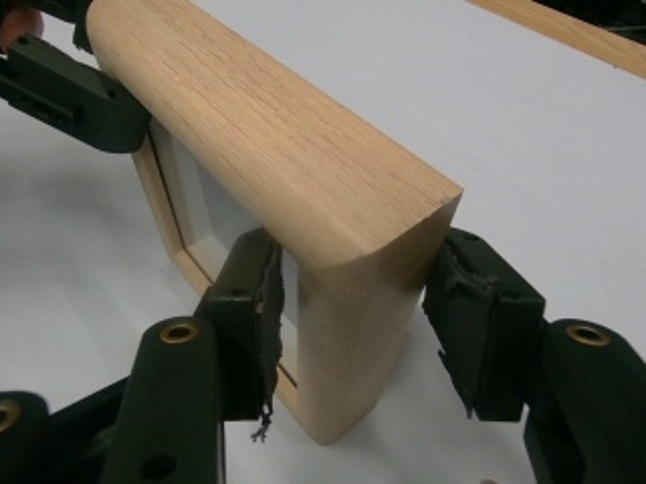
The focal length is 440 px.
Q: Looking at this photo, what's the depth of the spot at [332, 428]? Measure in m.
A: 0.15 m
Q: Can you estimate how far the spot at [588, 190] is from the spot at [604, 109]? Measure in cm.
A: 9 cm
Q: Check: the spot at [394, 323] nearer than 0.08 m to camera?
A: No
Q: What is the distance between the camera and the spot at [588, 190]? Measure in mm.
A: 255 mm
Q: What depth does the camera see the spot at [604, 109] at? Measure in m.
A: 0.30 m
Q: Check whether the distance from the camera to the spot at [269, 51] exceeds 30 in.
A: No
